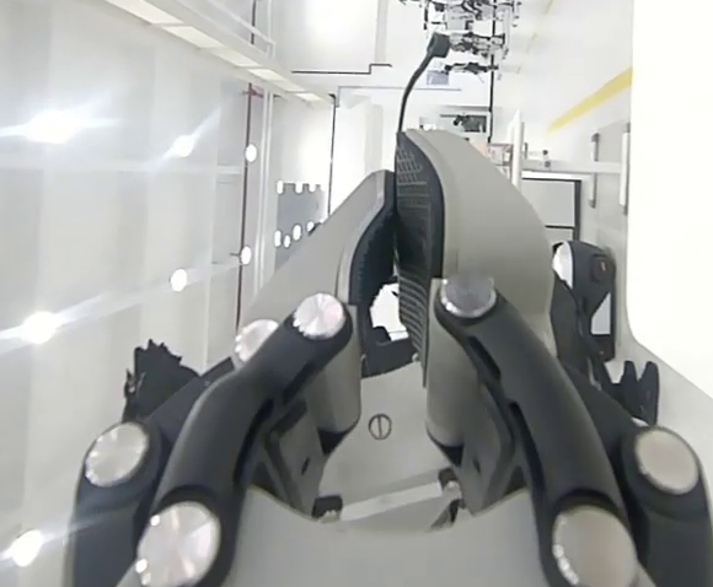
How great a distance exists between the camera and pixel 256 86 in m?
7.353

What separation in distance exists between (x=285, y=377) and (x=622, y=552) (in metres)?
0.046

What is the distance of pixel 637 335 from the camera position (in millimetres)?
626

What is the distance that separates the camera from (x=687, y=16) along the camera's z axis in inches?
17.91

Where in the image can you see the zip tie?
(418, 76)

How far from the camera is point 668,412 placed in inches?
95.72

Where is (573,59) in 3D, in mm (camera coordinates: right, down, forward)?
(1644, -1765, 3726)

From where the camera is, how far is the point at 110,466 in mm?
81

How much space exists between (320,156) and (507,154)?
4860mm

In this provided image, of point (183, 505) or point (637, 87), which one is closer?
point (183, 505)

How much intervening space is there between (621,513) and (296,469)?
1.78 inches

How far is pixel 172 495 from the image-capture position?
73mm

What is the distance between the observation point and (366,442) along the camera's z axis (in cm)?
21.5

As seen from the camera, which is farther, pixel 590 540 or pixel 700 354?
pixel 700 354

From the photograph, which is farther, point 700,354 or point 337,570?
point 700,354

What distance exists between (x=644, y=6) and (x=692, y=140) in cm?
22.9

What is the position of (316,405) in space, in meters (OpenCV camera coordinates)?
(-0.006, 0.016, 0.091)

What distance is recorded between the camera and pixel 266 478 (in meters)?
0.082
